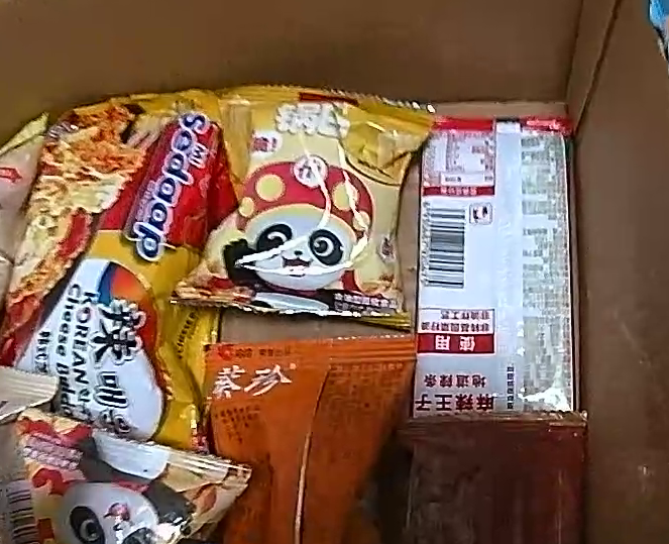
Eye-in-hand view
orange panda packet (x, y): x=106, y=518
